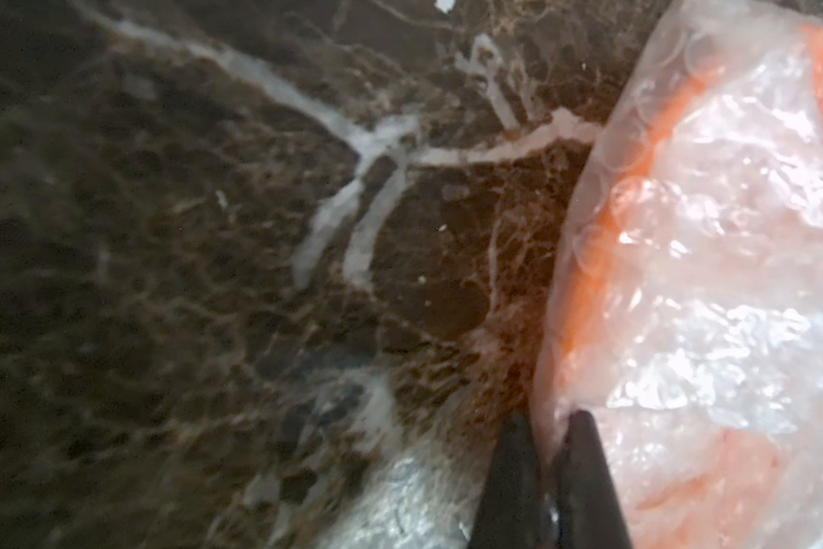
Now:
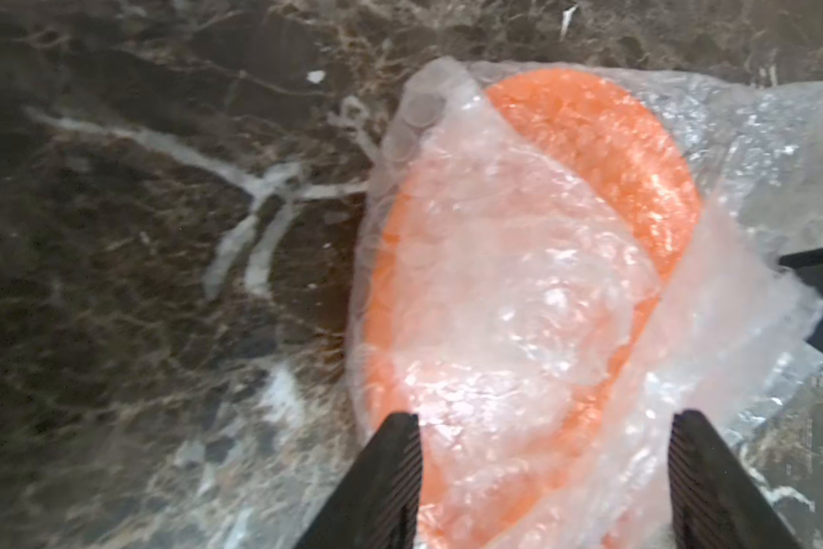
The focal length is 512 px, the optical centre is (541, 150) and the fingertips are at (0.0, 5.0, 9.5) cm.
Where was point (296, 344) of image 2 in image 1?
[399, 353]
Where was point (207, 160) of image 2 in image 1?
[307, 100]
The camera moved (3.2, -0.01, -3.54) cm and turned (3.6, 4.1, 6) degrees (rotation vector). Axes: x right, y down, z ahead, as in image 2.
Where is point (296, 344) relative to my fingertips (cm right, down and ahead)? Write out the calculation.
Same point in image 1: (399, 353)
Lens distortion: small
Without the rotation = (399, 353) rotated by (-3.6, -4.1, -6) degrees = (379, 413)
Shift in x = 379 - 296 = 83 px
Pixels from centre = 379 - 541 = -162 px
Depth = (focal length * move right - pixels from centre * move ahead) / shift = (512 * 3.2 - (-162) * (-3.54)) / 83 = (1638.4 - 573.48) / 83 = 1064.92 / 83 = 12.8 cm
Right of the camera ~ -6.2 cm
Down from the camera ~ 4.6 cm
Offset = (right, down, depth) - fingertips = (-6.2, 4.6, 12.8) - (0.0, 5.0, 9.5) = (-6.2, -0.4, 3.3) cm
Would closing now pinch that exact spot? no
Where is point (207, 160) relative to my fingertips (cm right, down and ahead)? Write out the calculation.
Same point in image 1: (307, 100)
Lens distortion: small
Without the rotation = (307, 100) rotated by (-3.6, -4.1, -6) degrees = (259, 159)
Shift in x = 259 - 207 = 52 px
Pixels from centre = 259 - 541 = -282 px
Depth = (focal length * move right - pixels from centre * move ahead) / shift = (512 * 3.2 - (-282) * (-3.54)) / 52 = (1638.4 - 998.28) / 52 = 640.12 / 52 = 12.3 cm
Right of the camera = (x - centre x) * depth / focal length = (207 - 541) * 12.3 / 512 = -8.0 cm
Down from the camera = (y - centre y) * depth / focal length = (160 - 150) * 12.3 / 512 = 0.2 cm
Offset = (right, down, depth) - fingertips = (-8.0, 0.2, 12.3) - (0.0, 5.0, 9.5) = (-8.0, -4.8, 2.8) cm
Would closing now pinch that exact spot? no
